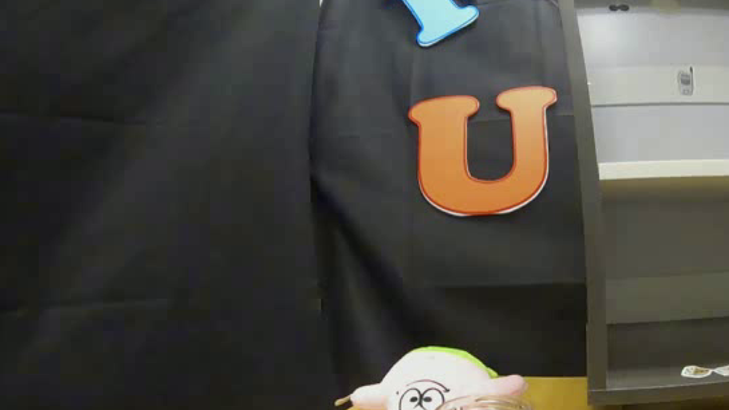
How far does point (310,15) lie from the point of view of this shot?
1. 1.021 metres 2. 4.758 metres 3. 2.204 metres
1. 1.021 metres
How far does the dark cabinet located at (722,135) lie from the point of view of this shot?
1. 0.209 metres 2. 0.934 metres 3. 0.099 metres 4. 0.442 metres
4. 0.442 metres
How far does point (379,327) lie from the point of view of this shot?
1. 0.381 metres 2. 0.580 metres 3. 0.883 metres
3. 0.883 metres
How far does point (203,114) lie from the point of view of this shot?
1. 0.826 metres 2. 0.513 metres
1. 0.826 metres
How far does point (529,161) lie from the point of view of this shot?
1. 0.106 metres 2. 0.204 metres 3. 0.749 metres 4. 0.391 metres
3. 0.749 metres
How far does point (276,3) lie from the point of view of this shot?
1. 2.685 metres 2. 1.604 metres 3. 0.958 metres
3. 0.958 metres
